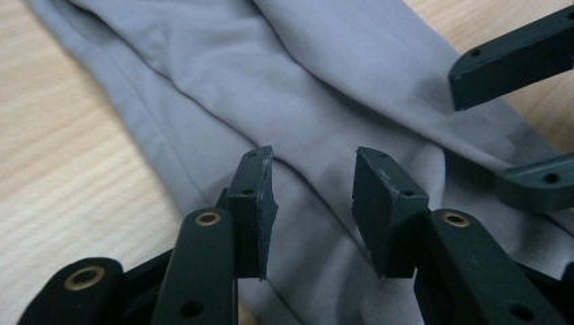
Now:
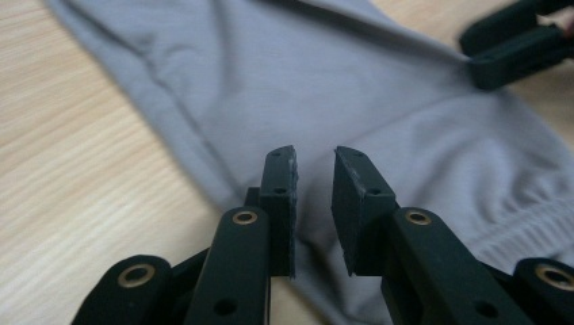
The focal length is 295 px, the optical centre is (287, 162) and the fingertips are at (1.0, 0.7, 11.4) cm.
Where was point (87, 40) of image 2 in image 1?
[73, 47]
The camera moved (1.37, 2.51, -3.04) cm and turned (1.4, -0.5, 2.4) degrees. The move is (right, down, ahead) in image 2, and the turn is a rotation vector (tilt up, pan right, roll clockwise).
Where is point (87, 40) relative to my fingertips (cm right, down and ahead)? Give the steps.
In image 1: (73, 47)
Lens distortion: small
Corrected for the turn = (73, 47) rotated by (-1.4, 0.5, -2.4) degrees = (74, 65)
Disparity in y = 65 − 40 = 25 px
Pixels from centre = 65 − 162 = -97 px
Depth = (focal length × move down − pixels from centre × move ahead) ÷ disparity = (295 × 2.51 − (-97) × (-3.04)) ÷ 25 = (740.45 − 294.88) ÷ 25 = 445.57 ÷ 25 = 17.8 cm
Right of the camera ≈ -12.2 cm
Down from the camera ≈ -7.5 cm
From the fingertips = (right, down, depth) − fingertips = (-12.2, -7.5, 17.8) − (1.0, 0.7, 11.4) = (-13.2, -8.2, 6.4) cm
Would the fingertips close on that exact spot? no
